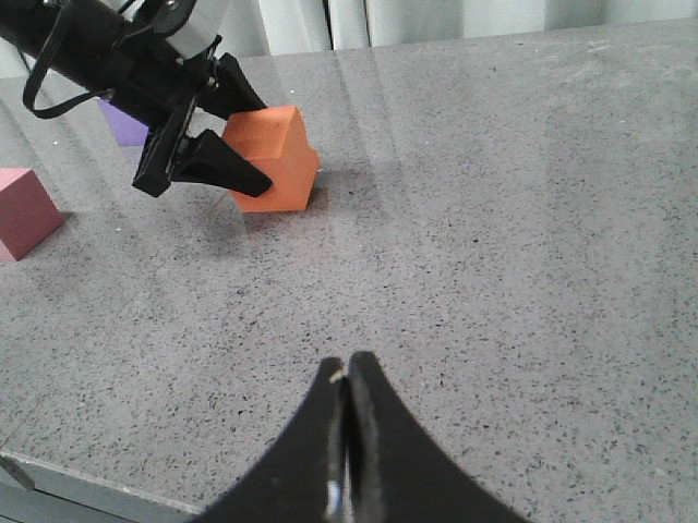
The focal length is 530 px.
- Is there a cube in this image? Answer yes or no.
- yes
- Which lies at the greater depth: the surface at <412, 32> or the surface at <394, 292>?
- The surface at <412, 32>, it's more distant.
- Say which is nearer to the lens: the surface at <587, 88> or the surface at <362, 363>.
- The surface at <362, 363>.
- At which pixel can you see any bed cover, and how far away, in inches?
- I'd need a view that shows the bed cover, and this one doesn't.
